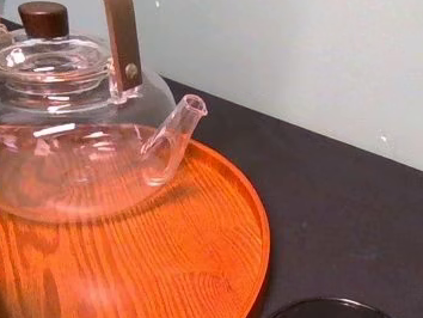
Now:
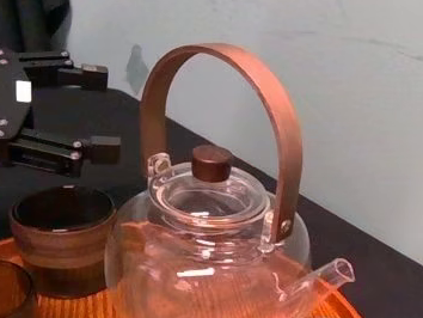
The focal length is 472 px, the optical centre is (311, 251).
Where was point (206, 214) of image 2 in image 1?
[50, 69]
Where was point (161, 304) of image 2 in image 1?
[24, 172]
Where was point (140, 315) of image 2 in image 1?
[4, 188]
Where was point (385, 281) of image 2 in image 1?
[272, 146]
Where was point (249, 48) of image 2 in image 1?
out of view
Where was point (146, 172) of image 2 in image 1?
out of view
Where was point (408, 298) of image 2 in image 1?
[294, 157]
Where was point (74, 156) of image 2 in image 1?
out of view
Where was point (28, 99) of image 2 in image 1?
out of view
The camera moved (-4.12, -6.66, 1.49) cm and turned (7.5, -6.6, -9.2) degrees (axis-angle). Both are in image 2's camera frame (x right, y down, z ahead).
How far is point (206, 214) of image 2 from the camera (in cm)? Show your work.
In image 1: (50, 69)
Lens distortion: small
Without the rotation = (50, 69) rotated by (-7.5, 6.6, 9.2) degrees = (150, 113)
Shift in y = 113 - 214 = -101 px
Pixels from centre = 113 - 251 = -138 px
Depth = (focal length × move down - pixels from centre × move ahead) / shift = (472 × (-6.66) - (-138) × 1.49) / (-101) = (-3143.52 - (-205.62)) / (-101) = -2937.9 / (-101) = 29.1 cm
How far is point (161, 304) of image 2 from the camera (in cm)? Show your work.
In image 1: (24, 172)
Lens distortion: small
Without the rotation = (24, 172) rotated by (-7.5, 6.6, 9.2) degrees = (108, 200)
Shift in y = 200 - 304 = -104 px
Pixels from centre = 200 - 251 = -51 px
Depth = (focal length × move down - pixels from centre × move ahead) / shift = (472 × (-6.66) - (-51) × 1.49) / (-104) = (-3143.52 - (-75.99)) / (-104) = -3067.53 / (-104) = 29.5 cm
